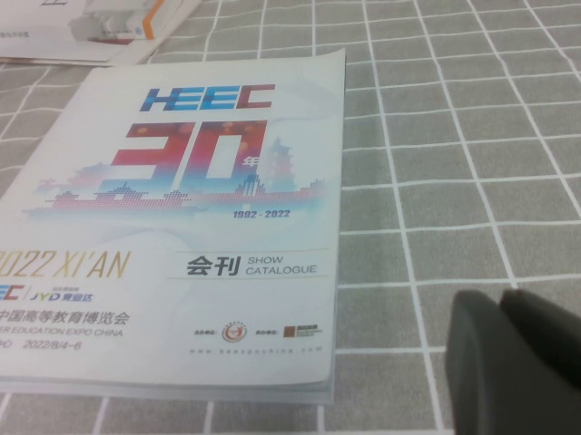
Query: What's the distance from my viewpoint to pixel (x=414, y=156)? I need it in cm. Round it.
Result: 33 centimetres
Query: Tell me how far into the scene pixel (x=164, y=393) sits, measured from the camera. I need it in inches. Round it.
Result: 9 inches
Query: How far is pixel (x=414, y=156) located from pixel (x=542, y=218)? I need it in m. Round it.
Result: 0.08 metres
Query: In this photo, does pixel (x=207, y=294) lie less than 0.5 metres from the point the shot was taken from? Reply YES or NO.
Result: YES
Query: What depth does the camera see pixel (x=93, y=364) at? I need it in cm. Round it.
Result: 24 centimetres
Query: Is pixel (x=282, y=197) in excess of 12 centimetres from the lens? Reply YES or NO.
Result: YES
